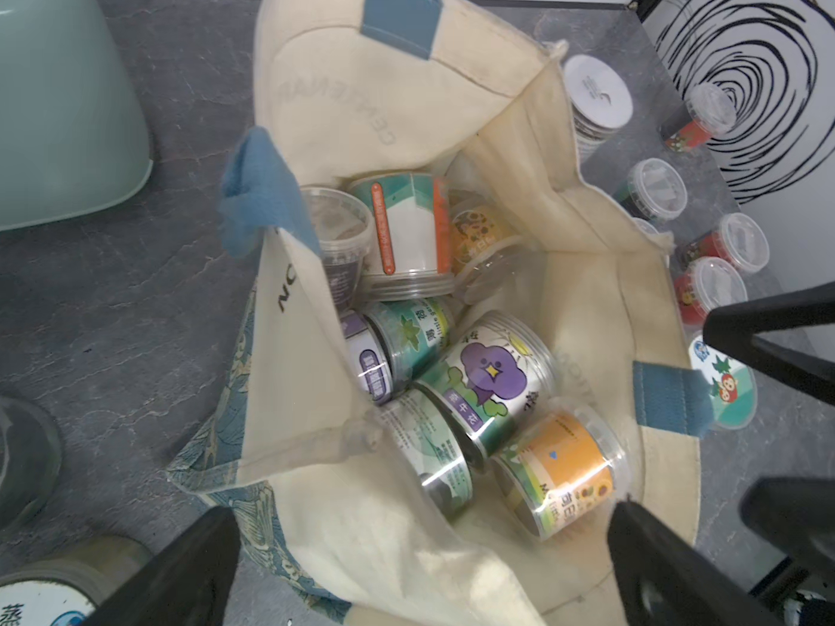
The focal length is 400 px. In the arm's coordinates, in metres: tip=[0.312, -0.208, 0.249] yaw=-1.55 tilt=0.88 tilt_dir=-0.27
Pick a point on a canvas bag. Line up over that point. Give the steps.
Canvas bag: at (396, 76)
Spot straight below the gripper: (360, 496)
Gap right in the image ≈ 0.008 m
Gap up in the image ≈ 0.208 m
Image right, in the arm's axes = (cos(yaw), sin(yaw)) = (cos(-1.55), sin(-1.55)) = (0.021, -1.000)
Image up, in the arm's axes = (-sin(yaw), cos(yaw)) = (1.000, 0.021)
Move = gap right × image right + gap up × image up = 0.008 × (0.021, -1.000) + 0.208 × (1.000, 0.021) = (0.208, -0.004) m
Goal = tip + move = (0.312, -0.208) + (0.208, -0.004) = (0.520, -0.212) m
Length of the move = √(0.208² + (-0.004)²) = 0.208 m
Lined up before the move (within 0.02 m)? 0.208 ≥ 0.02, so no
